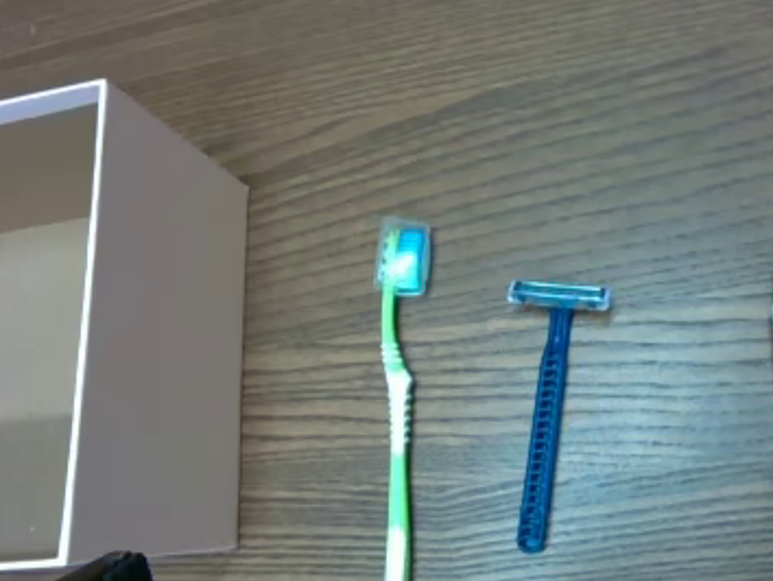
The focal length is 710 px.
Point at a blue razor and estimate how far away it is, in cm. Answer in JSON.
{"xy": [566, 298], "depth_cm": 30.5}
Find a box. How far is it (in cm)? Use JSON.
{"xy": [18, 228], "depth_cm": 40.7}
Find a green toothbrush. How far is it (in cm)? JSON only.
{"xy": [402, 271], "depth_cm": 33.0}
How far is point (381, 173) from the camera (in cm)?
36.0
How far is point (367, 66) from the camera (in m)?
0.378
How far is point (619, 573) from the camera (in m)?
0.288
